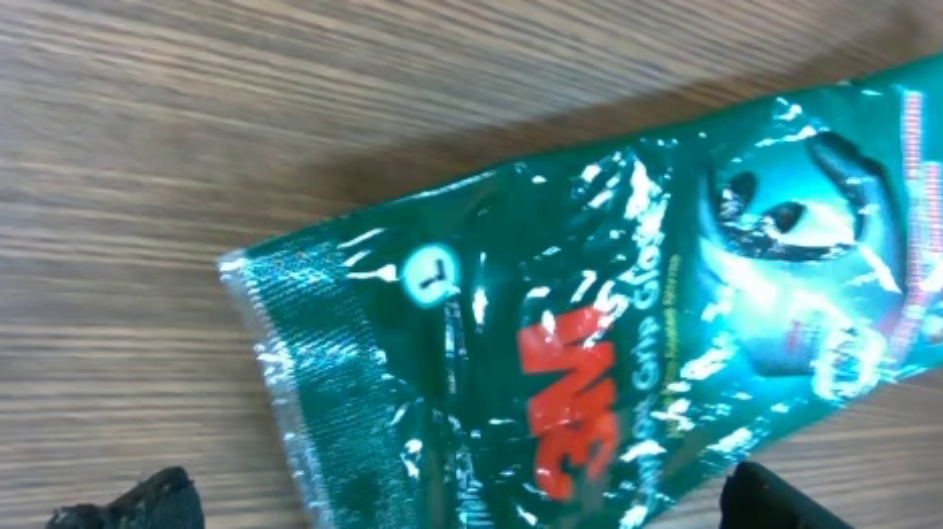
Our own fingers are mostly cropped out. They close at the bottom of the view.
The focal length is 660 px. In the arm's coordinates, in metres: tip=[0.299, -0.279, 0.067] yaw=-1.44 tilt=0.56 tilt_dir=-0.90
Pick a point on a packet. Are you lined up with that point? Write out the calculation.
Packet: pixel (560, 328)
Going straight down, the gripper lands at: (334, 378)
Error right in the image ~ 0.062 m
Error up in the image ~ 0.005 m
Image right, in the arm's axes = (cos(yaw), sin(yaw)) = (cos(-1.44), sin(-1.44)) = (0.130, -0.991)
Image up, in the arm's axes = (-sin(yaw), cos(yaw)) = (0.991, 0.130)
Move = error right * image right + error up * image up = 0.062 * (0.130, -0.991) + 0.005 * (0.991, 0.130) = (0.013, -0.061) m
Goal = tip + move = (0.299, -0.279) + (0.013, -0.061) = (0.312, -0.340) m
Length of the move = sqrt(0.013**2 + (-0.061)**2) = 0.062 m
Lined up (within 0.02 m)? 0.062 >= 0.02, so no
